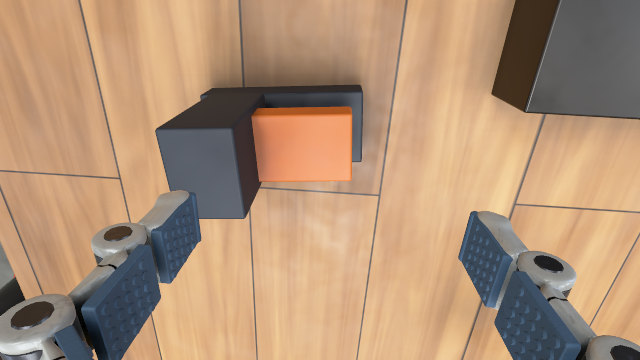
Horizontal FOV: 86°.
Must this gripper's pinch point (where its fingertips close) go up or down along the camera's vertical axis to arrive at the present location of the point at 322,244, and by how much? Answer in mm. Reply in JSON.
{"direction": "down", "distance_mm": 51}

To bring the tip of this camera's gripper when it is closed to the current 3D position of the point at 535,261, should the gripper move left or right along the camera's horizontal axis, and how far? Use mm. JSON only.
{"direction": "right", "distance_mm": 60}

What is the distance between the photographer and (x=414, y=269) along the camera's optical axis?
376mm

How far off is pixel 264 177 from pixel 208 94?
86 mm

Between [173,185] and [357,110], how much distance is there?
0.147 metres

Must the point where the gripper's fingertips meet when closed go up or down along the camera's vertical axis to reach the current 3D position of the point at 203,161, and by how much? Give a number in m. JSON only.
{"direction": "up", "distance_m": 0.029}

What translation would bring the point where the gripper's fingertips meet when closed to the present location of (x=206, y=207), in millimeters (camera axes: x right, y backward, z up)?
(-74, -75, 1)

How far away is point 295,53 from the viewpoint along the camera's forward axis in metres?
0.285

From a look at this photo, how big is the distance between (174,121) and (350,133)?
0.111 meters

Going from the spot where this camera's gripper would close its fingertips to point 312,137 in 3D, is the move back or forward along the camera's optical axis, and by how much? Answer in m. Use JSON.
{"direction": "forward", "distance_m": 0.097}

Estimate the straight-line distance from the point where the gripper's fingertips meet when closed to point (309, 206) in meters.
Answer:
0.210

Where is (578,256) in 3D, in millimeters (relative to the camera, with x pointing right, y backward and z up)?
(268, -358, -79)

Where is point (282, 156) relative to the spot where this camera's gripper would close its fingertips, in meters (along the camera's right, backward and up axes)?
(-0.030, -0.104, 0.034)

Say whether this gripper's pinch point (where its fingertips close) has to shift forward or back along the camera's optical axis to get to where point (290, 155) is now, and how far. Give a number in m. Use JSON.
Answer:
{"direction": "forward", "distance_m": 0.103}

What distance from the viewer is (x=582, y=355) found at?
0.085m

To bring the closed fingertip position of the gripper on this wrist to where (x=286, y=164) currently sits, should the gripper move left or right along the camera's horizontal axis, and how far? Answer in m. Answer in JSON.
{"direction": "left", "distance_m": 0.028}

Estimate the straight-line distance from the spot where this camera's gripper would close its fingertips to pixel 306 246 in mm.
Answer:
238

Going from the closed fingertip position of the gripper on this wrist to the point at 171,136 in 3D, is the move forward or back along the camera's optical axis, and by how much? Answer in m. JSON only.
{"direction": "forward", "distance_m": 0.056}

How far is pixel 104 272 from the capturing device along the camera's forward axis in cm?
9.2

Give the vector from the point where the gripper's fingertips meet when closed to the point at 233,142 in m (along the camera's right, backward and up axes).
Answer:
(-0.053, -0.056, 0.039)
